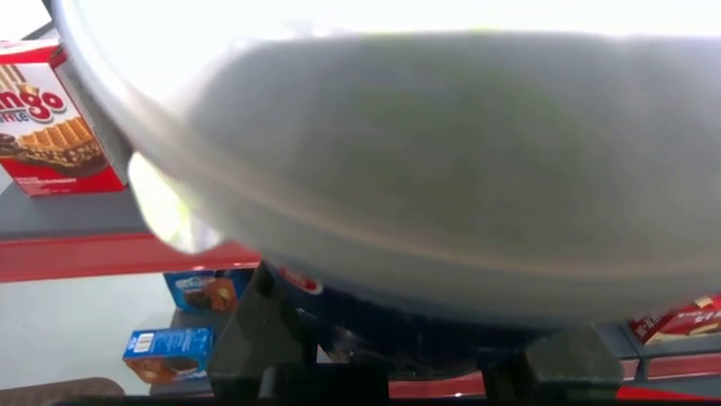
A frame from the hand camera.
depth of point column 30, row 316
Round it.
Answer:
That's 112 centimeters.
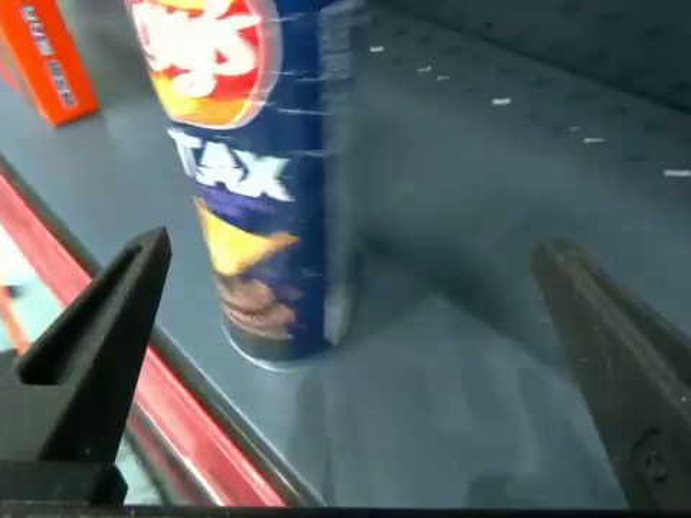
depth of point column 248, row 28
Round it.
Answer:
That's 11 centimeters.
